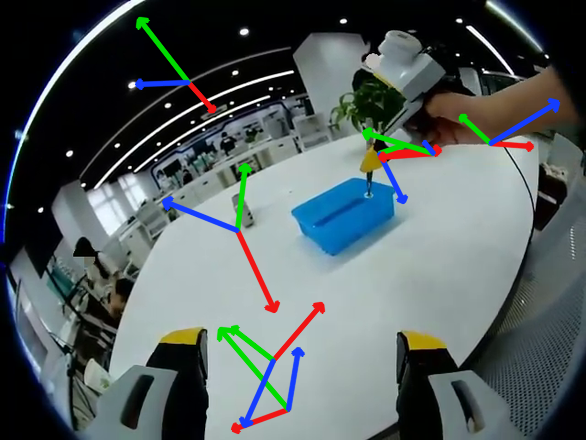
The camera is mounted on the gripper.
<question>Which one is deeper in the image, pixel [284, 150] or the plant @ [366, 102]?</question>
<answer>pixel [284, 150]</answer>
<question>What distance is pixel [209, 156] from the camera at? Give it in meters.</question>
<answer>about 4.562m</answer>
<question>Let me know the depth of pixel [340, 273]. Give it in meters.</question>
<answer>about 0.276m</answer>
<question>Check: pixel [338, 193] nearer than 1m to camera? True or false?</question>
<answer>true</answer>
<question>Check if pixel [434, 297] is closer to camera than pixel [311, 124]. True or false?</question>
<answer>true</answer>
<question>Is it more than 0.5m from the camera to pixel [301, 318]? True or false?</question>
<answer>false</answer>
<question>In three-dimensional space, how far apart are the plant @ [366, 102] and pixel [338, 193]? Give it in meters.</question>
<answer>about 0.444m</answer>
